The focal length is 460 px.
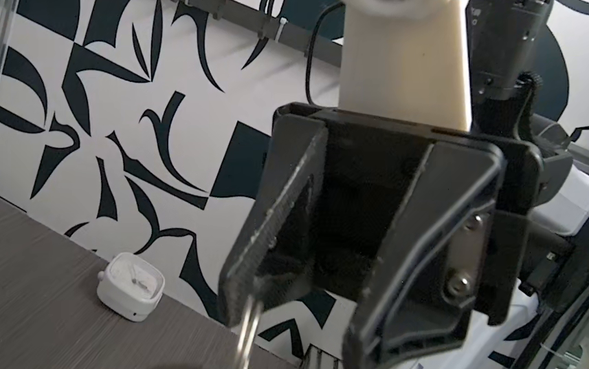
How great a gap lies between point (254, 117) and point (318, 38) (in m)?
0.16

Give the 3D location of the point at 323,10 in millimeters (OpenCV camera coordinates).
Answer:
(40, -245, 686)

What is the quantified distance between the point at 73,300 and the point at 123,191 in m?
0.22

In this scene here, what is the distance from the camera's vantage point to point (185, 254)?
824 millimetres

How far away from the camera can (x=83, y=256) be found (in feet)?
2.46

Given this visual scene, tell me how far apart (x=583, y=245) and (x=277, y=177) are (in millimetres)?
417

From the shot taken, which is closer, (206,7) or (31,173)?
(206,7)

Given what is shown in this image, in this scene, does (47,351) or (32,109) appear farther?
(32,109)

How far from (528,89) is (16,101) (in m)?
0.84

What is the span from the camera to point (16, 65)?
78.1 centimetres

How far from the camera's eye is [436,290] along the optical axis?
16.7cm

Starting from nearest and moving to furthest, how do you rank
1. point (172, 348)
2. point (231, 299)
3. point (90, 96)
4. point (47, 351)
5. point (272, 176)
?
point (231, 299), point (272, 176), point (47, 351), point (172, 348), point (90, 96)

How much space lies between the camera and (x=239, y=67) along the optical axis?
737 millimetres

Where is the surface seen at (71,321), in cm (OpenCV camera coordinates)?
(-30.8, 17.6, 61.2)

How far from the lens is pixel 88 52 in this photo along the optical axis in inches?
29.96

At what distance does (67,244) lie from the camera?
751 mm

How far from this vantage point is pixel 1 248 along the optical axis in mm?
666

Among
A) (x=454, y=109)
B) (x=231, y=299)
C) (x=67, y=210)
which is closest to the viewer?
(x=231, y=299)

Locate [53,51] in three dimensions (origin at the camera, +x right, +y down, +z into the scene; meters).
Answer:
(-0.438, -0.226, 0.767)

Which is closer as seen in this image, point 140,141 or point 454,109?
point 454,109

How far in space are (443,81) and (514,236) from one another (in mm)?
55

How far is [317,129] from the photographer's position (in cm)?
17.6

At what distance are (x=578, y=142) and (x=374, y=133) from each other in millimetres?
654
